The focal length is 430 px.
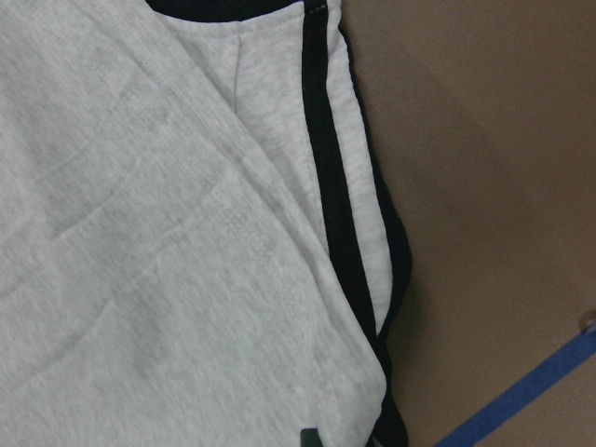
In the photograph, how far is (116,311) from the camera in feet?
0.692

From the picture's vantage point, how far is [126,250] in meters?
0.212

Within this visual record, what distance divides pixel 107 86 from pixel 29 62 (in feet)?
0.158

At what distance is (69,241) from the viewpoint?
0.710ft

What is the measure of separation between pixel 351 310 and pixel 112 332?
0.118 meters

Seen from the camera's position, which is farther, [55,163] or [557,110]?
[55,163]

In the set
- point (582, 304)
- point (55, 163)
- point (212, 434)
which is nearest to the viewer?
point (582, 304)

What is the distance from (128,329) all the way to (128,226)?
50mm

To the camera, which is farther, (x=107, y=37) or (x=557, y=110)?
(x=107, y=37)

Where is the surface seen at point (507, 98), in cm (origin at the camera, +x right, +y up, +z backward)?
(9.0, 5.4, -18.6)

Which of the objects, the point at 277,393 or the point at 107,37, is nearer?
the point at 277,393

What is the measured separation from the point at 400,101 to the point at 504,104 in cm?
4.4

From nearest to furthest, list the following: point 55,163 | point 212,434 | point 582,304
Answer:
point 582,304
point 212,434
point 55,163

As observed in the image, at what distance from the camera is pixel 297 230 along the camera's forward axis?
7.75 inches

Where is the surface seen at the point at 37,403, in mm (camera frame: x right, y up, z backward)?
(-133, -92, -217)

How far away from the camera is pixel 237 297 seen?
200 mm

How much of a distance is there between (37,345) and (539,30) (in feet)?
0.917

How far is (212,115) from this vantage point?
8.13 inches

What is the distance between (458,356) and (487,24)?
146 mm

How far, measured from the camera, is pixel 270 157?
20.1 centimetres

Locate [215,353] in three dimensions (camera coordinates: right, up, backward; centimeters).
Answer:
(-3.9, -6.1, -20.1)

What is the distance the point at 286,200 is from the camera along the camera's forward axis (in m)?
0.198

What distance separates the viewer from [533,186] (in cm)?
18.4
